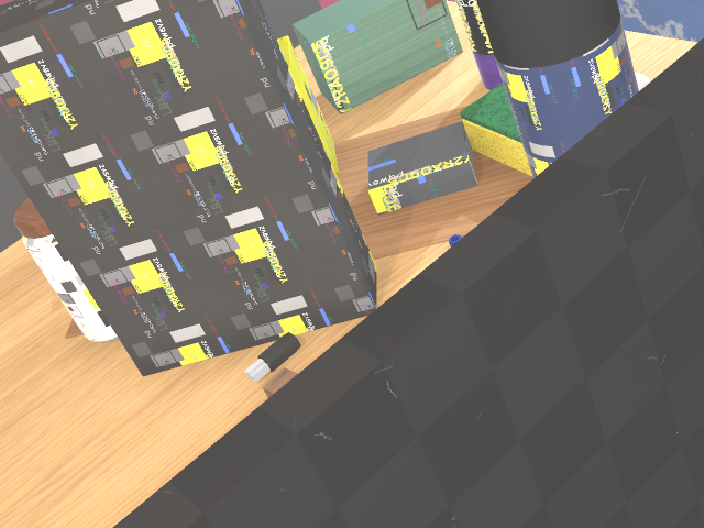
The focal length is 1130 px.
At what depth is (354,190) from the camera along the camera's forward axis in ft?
3.318

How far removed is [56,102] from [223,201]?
0.132m

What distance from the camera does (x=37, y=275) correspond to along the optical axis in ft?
3.611

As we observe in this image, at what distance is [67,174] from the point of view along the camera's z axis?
0.793 metres

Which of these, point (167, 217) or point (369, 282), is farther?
point (369, 282)

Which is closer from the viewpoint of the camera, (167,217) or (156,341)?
(167,217)

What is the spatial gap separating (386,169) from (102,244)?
0.262 metres

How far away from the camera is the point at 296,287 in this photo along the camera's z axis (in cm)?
84.9

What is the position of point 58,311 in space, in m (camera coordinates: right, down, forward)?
(-0.267, 0.044, 1.033)

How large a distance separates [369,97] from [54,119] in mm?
437

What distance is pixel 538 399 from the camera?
370 millimetres

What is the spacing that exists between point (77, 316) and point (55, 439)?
0.111 metres

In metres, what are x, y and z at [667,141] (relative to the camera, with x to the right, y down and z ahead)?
(0.103, -0.040, 0.371)

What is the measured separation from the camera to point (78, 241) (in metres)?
0.827

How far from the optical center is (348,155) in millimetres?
1065

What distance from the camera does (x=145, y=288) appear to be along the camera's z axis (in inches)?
33.54

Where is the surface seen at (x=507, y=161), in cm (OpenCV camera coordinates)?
(13.0, -8.6, 94.7)

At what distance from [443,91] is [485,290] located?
0.780 meters

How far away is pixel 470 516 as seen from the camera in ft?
1.202

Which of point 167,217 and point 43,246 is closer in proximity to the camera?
point 167,217

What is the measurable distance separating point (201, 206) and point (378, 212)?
204 mm
